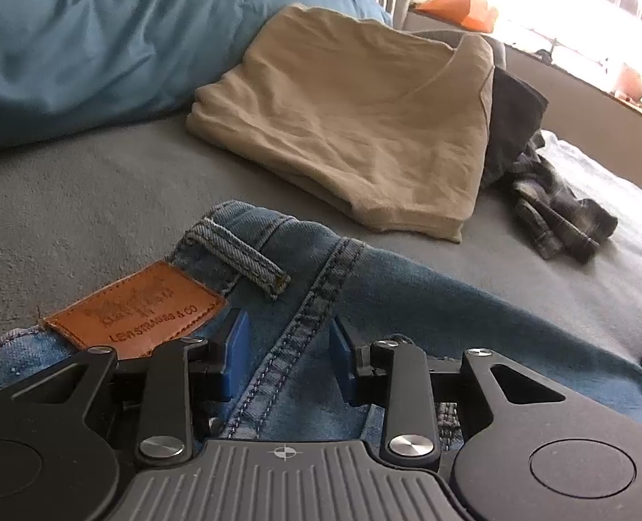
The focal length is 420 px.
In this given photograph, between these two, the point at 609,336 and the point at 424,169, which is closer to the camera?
the point at 609,336

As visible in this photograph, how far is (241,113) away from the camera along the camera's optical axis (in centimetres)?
30.9

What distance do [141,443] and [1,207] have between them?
20.3 cm

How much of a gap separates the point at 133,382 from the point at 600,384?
20.2 cm

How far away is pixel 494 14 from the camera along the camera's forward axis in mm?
1303

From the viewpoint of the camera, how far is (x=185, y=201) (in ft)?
0.78

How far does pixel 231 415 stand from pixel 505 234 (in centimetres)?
27.9

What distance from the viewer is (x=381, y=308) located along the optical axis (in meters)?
0.18

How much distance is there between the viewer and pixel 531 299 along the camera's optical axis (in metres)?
0.26

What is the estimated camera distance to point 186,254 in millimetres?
180

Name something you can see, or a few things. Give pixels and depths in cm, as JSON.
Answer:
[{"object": "dark plaid garment", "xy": [556, 203], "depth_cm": 37.2}, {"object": "teal duvet", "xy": [4, 12], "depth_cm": 16.8}, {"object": "grey bedcover", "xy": [4, 237], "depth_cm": 17.1}, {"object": "folded beige garment", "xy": [342, 119], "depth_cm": 34.2}]

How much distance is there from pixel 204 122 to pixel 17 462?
0.29 meters

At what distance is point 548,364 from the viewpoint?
173 millimetres

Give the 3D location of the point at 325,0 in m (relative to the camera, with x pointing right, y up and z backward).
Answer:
(0.012, 0.365, -0.513)

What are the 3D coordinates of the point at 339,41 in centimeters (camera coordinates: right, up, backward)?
(2.2, 21.9, -38.2)

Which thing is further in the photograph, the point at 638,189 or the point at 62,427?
the point at 638,189

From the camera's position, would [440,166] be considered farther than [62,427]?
Yes

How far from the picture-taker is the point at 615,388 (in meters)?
0.17
